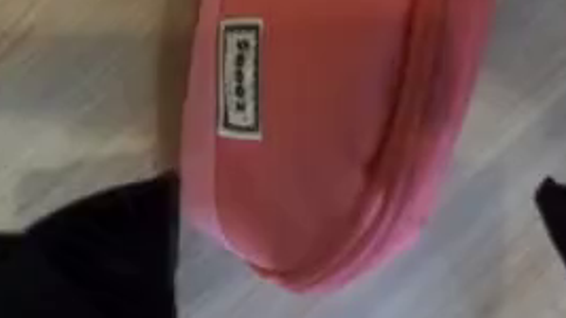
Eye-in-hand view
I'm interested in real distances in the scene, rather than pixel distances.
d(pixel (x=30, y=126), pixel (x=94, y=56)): 0.034 meters
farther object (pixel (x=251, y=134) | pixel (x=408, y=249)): pixel (x=408, y=249)
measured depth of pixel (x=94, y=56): 0.271 meters
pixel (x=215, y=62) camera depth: 0.247 meters
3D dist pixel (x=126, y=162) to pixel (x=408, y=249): 0.113 meters
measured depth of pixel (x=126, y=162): 0.274 meters
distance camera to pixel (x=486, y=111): 0.313 meters
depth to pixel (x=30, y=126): 0.265 meters
